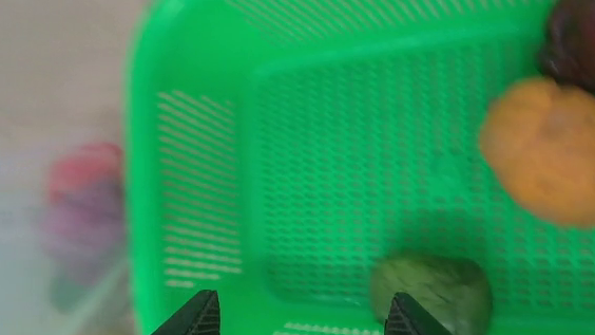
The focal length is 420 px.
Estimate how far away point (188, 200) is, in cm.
28.8
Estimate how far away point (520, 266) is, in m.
0.263
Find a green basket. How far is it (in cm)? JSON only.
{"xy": [315, 77], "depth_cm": 31.7}
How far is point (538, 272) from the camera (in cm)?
25.9
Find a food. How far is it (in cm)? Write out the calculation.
Position in the image: (452, 289)
Endpoints: (373, 275), (491, 310)
Size in the image = sqrt((491 - 373)^2 + (310 - 275)^2) = 123 px
Real size ≈ 6.9 cm
Distance = focal length * real size / size in the image = 420 * 6.9 / 123 = 23.6 cm
